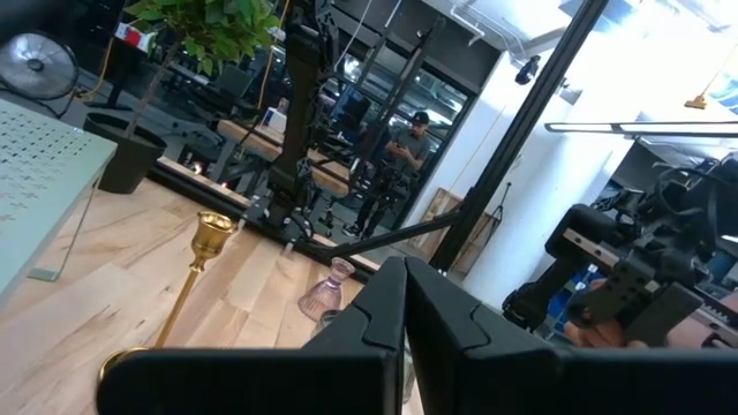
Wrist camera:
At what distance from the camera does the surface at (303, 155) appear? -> 0.727 m
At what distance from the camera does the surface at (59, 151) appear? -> 0.272 m
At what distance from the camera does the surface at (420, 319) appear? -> 0.083 m
